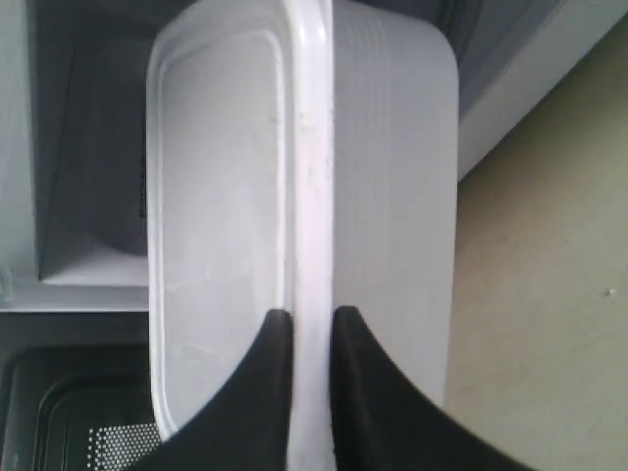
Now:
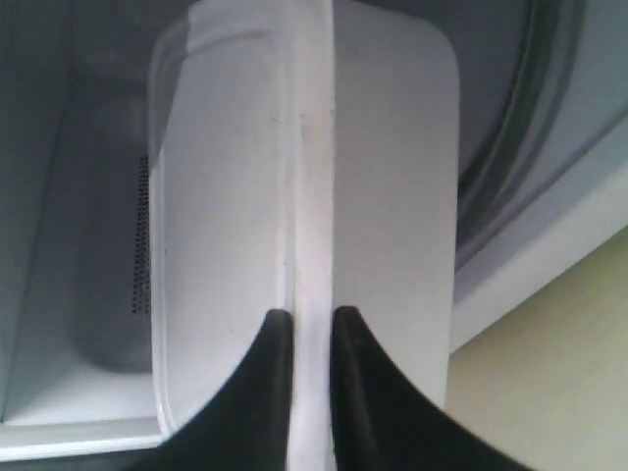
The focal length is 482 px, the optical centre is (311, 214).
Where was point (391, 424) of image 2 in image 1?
on the gripper
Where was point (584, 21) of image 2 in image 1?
out of view
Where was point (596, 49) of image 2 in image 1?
out of view
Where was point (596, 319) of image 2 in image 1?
[508, 203]
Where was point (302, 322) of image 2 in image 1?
moved
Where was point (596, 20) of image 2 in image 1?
out of view
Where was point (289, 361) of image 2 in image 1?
on the gripper
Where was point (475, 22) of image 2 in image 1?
out of view
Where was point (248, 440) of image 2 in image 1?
on the gripper
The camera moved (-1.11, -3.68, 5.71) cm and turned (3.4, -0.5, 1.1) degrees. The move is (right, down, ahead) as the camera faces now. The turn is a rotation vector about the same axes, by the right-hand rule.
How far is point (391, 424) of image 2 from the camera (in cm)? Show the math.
In image 1: it moves with the camera, so can't triangulate
Estimated depth ~ 7.0 cm
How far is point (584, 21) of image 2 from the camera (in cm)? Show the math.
In image 1: out of view, so can't triangulate
Estimated depth ~ 17.1 cm
